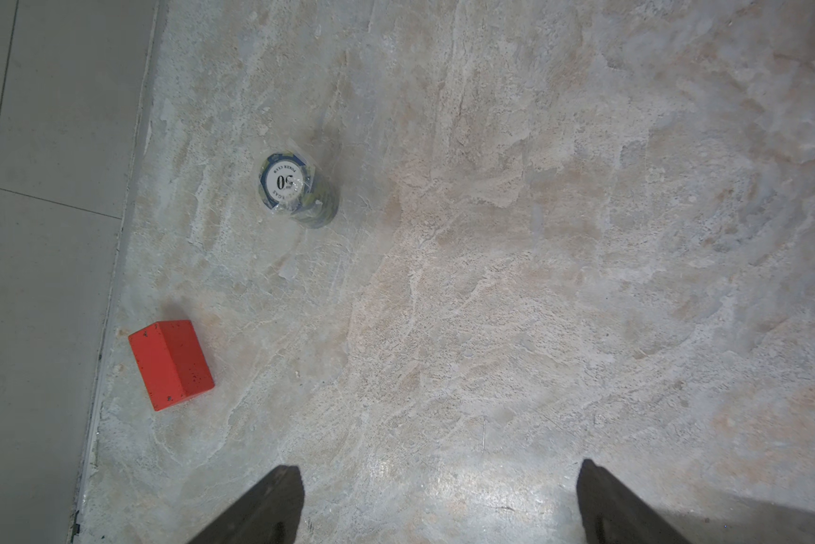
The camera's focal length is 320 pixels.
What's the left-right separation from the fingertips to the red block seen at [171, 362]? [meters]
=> 0.199m to the left.
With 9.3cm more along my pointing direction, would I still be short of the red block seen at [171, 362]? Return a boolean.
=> True
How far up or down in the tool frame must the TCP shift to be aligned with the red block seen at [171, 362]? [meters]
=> 0.058m down.
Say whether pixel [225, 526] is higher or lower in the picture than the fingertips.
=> Lower.
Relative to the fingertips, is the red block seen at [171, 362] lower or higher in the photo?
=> Higher.
